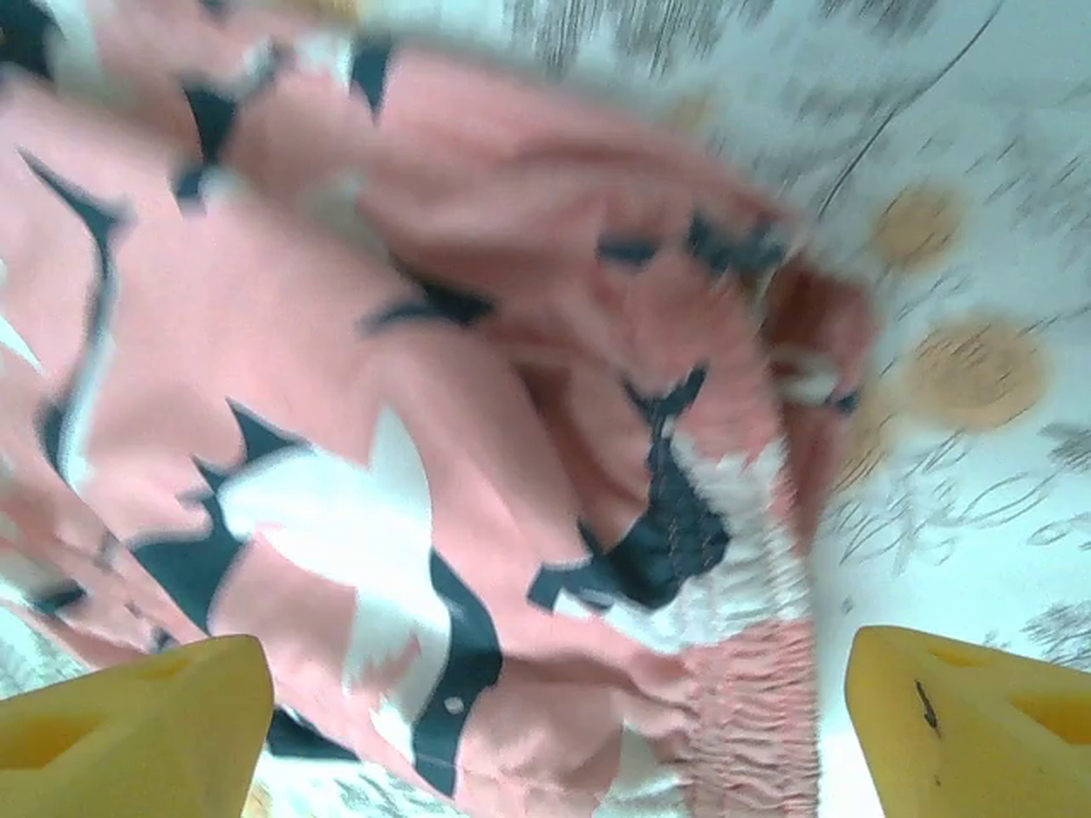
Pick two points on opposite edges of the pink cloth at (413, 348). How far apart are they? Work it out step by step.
Physical size ≈ 20.8 cm
Edge pixels: (366, 758), (448, 59)
Apparent size = √((448 − 366)² + (758 − 59)²) = 704 px
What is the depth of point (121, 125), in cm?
19.8
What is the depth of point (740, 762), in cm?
14.8
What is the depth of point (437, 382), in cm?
15.0
